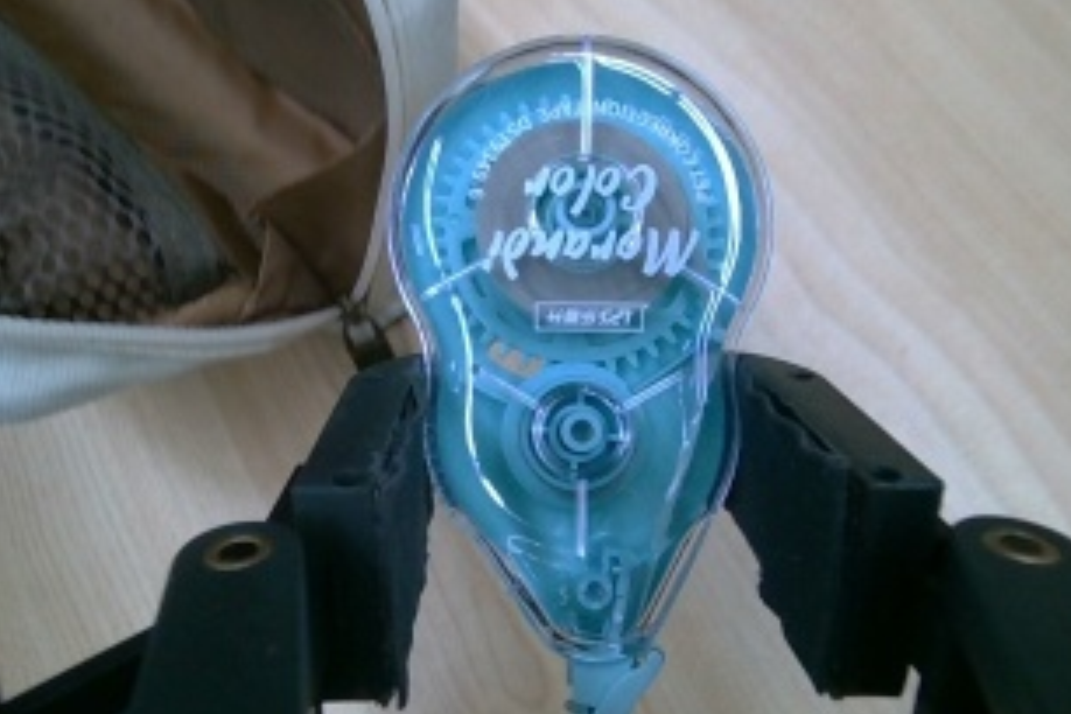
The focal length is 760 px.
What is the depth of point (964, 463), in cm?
18.4
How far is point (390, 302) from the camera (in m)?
0.183
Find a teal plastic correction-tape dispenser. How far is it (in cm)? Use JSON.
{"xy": [582, 204], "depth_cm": 9.1}
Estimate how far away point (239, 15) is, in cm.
19.7
